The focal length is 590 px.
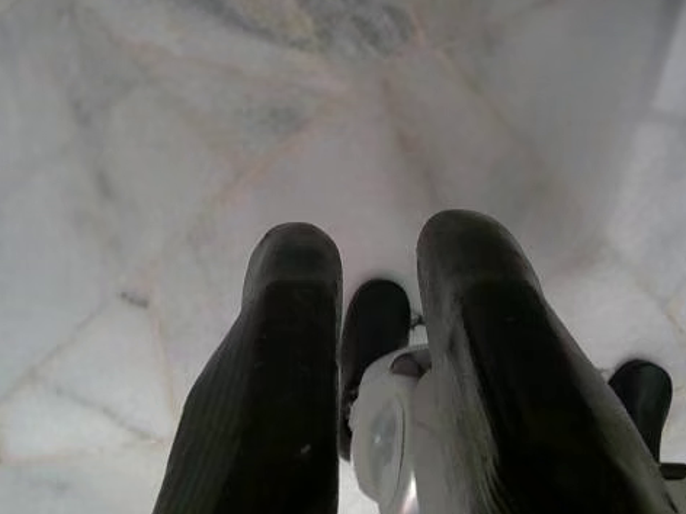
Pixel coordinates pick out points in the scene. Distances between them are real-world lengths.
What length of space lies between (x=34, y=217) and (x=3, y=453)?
0.262 metres

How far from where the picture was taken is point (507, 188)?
2.144 ft

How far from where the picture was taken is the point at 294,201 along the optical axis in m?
0.649

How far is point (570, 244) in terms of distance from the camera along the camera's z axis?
660 mm

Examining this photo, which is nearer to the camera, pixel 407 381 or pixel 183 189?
pixel 407 381

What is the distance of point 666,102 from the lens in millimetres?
671

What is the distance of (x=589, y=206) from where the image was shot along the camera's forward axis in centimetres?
66.9

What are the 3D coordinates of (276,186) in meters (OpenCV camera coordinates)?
(-0.073, -0.078, 0.647)

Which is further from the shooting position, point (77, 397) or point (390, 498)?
point (77, 397)

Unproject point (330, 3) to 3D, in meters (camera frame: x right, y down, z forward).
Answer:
(-0.014, -0.288, 0.656)

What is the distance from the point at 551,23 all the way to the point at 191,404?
704 millimetres

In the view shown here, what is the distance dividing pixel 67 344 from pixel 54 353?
1.7 cm

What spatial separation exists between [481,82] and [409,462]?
1.631 feet

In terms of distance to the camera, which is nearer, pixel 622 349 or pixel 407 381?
pixel 407 381

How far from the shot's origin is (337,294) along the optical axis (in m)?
0.091

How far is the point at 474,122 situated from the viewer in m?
0.661

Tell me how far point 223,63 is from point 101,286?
11.10 inches

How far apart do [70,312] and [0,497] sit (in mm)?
216

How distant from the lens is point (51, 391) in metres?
0.656

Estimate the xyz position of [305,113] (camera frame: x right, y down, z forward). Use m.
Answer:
(-0.041, -0.158, 0.645)

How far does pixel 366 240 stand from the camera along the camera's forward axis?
652 millimetres
